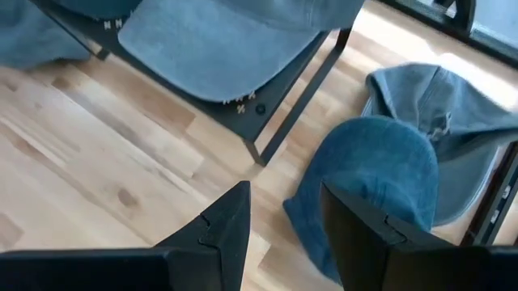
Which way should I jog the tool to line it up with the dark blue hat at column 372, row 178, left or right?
right
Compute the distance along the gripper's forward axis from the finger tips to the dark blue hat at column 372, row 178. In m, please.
0.171
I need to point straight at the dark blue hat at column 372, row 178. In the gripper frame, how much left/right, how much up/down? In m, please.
0.113 right, then 0.084 down
